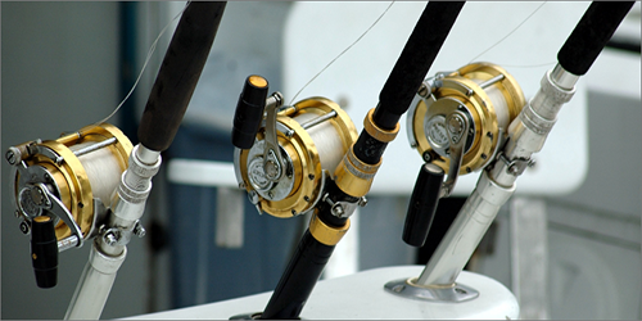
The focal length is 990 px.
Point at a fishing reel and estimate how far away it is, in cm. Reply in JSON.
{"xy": [456, 134], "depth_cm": 109.8}
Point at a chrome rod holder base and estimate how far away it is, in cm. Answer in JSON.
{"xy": [430, 290], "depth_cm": 121.1}
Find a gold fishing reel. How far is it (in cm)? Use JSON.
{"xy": [68, 179], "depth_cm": 91.1}
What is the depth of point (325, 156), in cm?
102.6
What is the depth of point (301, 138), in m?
0.989
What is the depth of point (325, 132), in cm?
103.9
